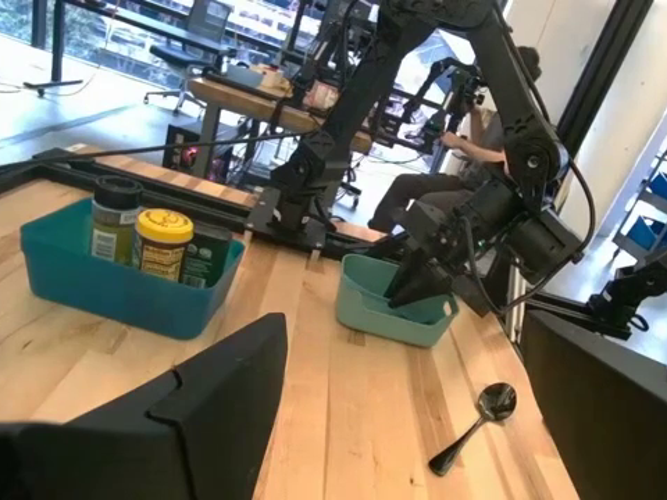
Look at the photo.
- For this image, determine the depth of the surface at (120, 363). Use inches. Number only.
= 16.2
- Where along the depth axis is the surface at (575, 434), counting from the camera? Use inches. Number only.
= 3.2
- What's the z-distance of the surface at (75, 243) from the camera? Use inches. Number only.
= 19.8
